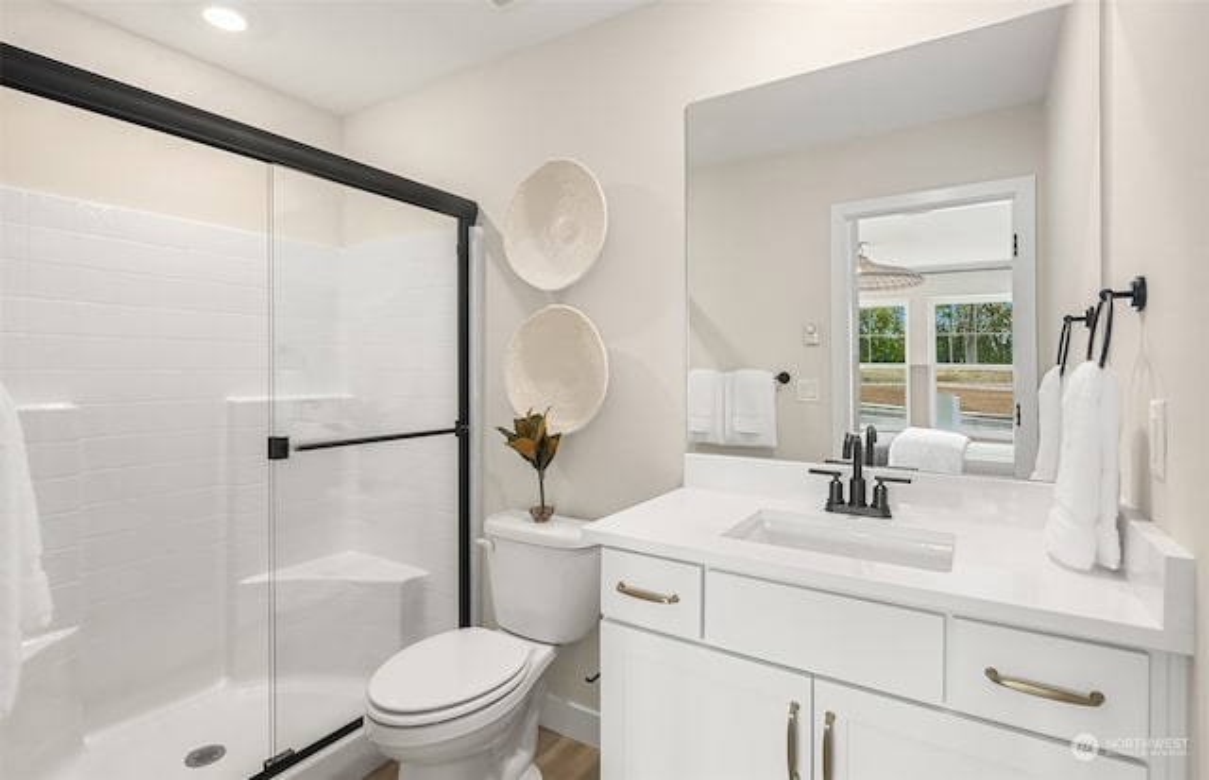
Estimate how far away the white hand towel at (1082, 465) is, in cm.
106.9
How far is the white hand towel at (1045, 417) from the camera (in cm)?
139.1
